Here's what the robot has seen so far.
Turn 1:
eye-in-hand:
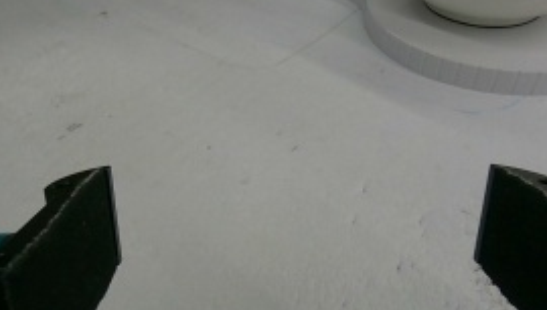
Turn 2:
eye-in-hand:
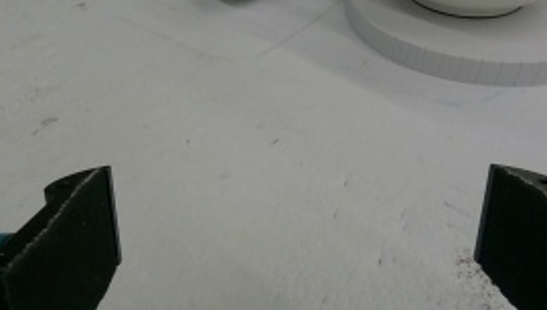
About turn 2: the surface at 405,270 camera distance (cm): 16.6
